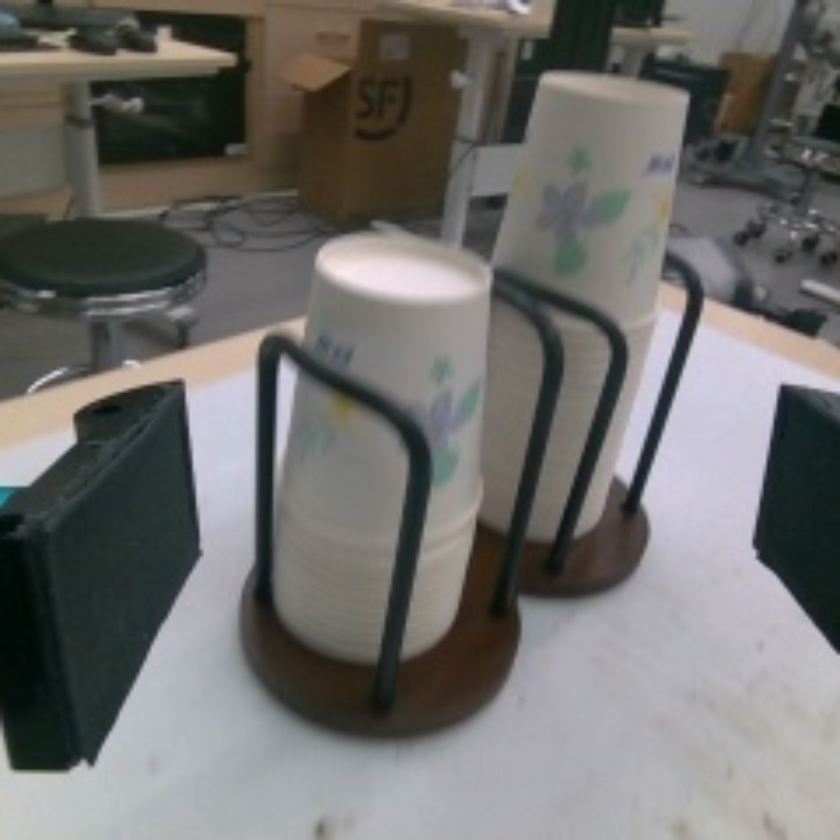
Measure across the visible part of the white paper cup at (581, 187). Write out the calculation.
Actual size ≈ 5.7 cm
Opposite edges: (517, 171), (670, 210)
Size in the image = √((670 − 517)² + (210 − 171)²) = 158 px
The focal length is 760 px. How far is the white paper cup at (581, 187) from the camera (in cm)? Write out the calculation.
Depth = focal length × actual size / size in the image = 760 × 5.7 / 158 = 27.4 cm
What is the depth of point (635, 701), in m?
0.282
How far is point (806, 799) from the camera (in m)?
0.256
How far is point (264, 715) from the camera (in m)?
0.259
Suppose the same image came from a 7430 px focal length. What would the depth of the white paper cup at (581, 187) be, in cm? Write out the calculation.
Depth = focal length × actual size / size in the image = 7430 × 5.7 / 158 = 268.0 cm
